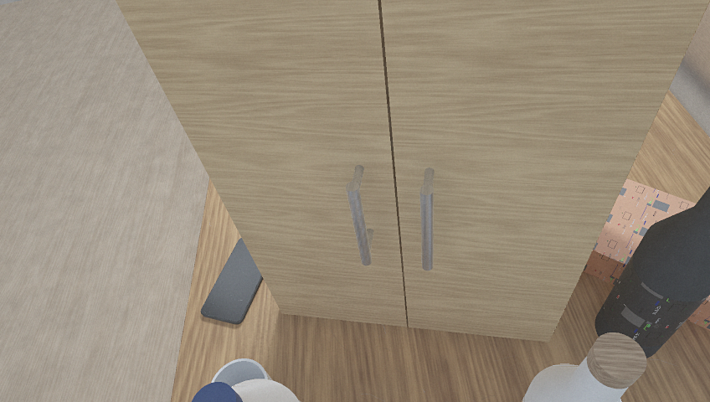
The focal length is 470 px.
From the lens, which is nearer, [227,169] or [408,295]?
[227,169]

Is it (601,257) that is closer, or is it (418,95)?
(418,95)

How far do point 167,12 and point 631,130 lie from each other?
0.33 m

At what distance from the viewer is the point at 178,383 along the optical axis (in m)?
0.63

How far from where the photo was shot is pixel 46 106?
2375mm

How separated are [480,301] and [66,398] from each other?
4.487 feet

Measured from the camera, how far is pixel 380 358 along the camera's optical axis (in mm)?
615

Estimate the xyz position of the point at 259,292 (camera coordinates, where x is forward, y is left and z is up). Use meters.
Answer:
(0.702, 0.143, -0.138)

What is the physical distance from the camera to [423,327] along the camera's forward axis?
0.63 meters

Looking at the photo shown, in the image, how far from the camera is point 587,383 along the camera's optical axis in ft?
1.02

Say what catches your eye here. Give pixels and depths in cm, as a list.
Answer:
- phone (234,287): 70.3 cm

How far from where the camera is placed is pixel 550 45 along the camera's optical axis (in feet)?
0.95

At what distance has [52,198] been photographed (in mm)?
1927

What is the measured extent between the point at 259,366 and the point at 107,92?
230.4 centimetres

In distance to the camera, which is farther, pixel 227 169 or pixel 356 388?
pixel 356 388

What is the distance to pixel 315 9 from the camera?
297 mm

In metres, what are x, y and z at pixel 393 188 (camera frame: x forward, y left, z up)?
(0.418, -0.035, 0.011)

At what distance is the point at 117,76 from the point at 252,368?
7.826 ft
